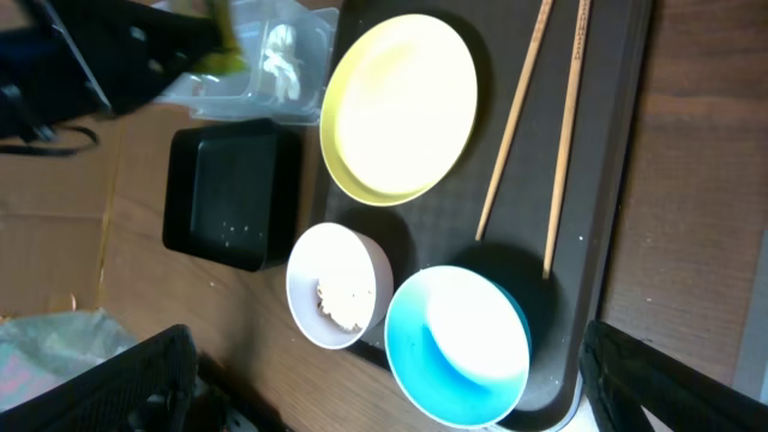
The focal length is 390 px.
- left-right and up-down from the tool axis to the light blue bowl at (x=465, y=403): right 6.7 cm, down 19.7 cm
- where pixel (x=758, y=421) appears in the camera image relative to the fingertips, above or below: below
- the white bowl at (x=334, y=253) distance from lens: 41.1 cm
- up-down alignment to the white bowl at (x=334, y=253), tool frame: down 13.7 cm
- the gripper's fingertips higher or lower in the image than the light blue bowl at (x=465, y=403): higher
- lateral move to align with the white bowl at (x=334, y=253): left 5.1 cm
